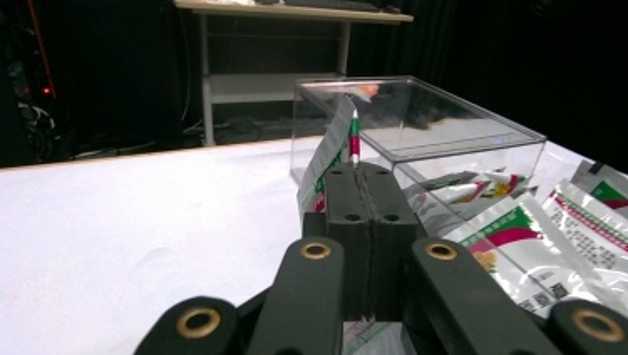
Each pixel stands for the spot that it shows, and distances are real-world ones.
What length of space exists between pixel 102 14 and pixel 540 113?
169.4 centimetres

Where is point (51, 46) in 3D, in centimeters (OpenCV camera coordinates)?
(-109.0, -54.6, 150.7)

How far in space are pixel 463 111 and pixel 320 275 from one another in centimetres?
35.0

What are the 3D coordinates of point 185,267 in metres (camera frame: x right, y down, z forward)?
(-0.102, 0.071, 0.291)

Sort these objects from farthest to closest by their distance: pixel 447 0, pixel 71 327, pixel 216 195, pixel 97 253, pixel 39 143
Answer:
pixel 447 0 > pixel 39 143 > pixel 216 195 > pixel 97 253 > pixel 71 327

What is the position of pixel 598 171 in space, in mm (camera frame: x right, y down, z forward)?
(190, -4, 237)

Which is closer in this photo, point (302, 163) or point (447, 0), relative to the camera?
point (302, 163)

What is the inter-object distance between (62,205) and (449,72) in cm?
151.5

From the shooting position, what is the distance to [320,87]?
378 mm

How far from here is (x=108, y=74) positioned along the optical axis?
4.951ft

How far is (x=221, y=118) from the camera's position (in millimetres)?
2114

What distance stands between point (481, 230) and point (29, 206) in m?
0.39

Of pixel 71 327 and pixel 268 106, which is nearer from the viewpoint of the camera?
pixel 71 327

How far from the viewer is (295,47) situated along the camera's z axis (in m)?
1.96

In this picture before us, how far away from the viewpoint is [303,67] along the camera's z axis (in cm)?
203.6

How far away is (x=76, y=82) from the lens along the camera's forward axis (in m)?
1.57

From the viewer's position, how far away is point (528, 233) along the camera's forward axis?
0.658ft

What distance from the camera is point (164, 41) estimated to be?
53.90 inches

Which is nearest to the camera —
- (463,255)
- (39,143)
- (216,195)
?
(463,255)

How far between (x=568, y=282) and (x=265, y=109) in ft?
6.96

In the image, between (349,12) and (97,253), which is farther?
(349,12)

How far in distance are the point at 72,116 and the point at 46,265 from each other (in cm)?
166.1

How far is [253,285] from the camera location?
28.0cm
